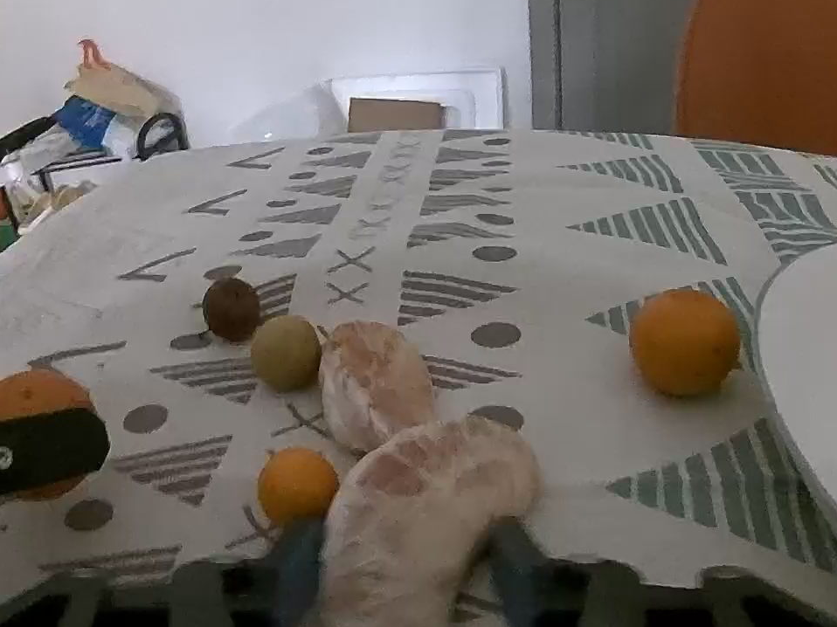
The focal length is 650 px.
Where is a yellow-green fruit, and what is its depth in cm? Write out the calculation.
Position in the image: (286, 347)
Edge pixels: (286, 316), (286, 391)
Size in pixels = 391 - 316 = 75 px
Physical size ≈ 2.7 cm
Depth = focal length · physical size / size in pixels = 650 · 2.7 / 75 = 23.4 cm
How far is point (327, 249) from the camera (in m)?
0.306
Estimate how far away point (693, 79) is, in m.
0.556
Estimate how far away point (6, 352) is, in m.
0.280
